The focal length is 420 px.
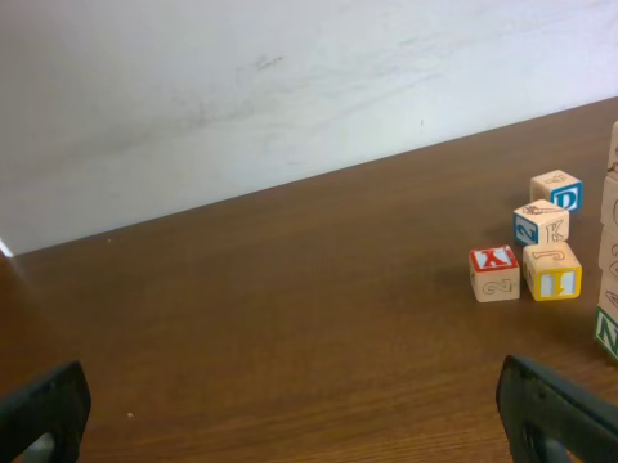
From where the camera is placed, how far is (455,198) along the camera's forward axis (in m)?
0.473

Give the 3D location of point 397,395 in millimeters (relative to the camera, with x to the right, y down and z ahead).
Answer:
(59, 111, 283)

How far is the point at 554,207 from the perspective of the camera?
1.178 feet

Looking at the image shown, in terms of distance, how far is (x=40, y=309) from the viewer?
51.0cm

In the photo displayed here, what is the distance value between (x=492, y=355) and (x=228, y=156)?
1.493 feet

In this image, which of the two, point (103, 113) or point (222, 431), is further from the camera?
point (103, 113)

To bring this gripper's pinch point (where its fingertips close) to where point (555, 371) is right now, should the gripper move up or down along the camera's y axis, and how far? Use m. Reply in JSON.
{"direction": "down", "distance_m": 0.055}

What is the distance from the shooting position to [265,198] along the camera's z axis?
612 millimetres

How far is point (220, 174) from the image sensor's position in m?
0.633

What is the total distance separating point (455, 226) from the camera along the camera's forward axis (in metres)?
0.428

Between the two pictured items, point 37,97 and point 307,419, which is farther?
point 37,97

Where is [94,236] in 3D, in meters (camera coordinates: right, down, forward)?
(-0.350, 0.007, 0.669)

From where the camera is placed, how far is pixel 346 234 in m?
0.469

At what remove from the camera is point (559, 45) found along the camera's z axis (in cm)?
55.3

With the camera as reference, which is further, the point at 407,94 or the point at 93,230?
the point at 93,230

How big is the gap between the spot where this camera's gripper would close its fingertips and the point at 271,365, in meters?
0.251

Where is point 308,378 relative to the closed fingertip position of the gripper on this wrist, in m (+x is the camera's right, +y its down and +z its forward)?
(0.003, 0.077, 0.218)

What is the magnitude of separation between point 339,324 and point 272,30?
1.278 feet

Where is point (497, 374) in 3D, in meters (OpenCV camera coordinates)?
(0.123, 0.094, 0.276)

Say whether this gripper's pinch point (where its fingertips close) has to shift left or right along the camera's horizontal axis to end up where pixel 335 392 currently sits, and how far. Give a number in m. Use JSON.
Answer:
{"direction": "right", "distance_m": 0.023}

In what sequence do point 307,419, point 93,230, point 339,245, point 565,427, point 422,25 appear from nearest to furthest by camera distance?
1. point 565,427
2. point 307,419
3. point 339,245
4. point 422,25
5. point 93,230

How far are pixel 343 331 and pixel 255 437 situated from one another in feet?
0.353

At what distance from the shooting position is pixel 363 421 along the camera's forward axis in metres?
0.272

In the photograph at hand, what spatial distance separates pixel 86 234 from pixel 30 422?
68.4 cm

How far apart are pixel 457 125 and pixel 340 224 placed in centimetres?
25.2

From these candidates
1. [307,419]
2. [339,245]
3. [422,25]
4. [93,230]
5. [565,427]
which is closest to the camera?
[565,427]

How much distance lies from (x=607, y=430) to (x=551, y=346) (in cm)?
25.3
